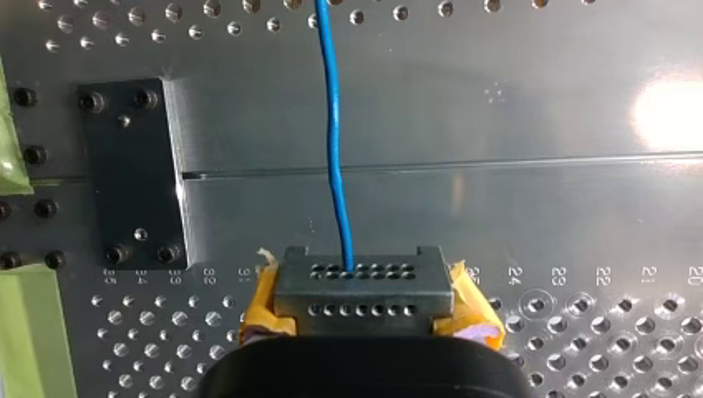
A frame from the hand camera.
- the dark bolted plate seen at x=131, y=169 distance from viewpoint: 10 in
